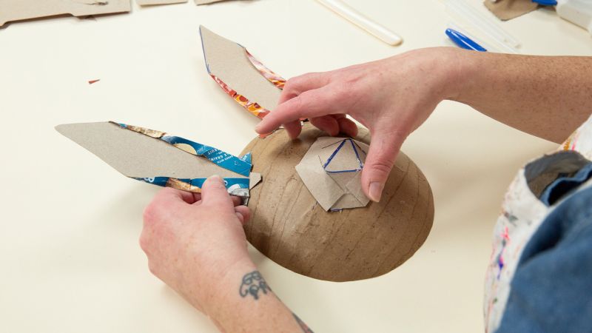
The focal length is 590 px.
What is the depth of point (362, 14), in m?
0.738
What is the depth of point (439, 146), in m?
0.578
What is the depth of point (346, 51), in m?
0.690
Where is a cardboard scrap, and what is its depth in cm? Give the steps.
Location: (162, 156)
Opposite edges: (55, 128), (258, 181)
Apparent size = sqrt((258 - 55)^2 + (181 - 128)^2) = 210 px
Real size: about 18.0 cm
Distance = focal length * real size / apparent size = 590 * 18.0 / 210 = 50.6 cm
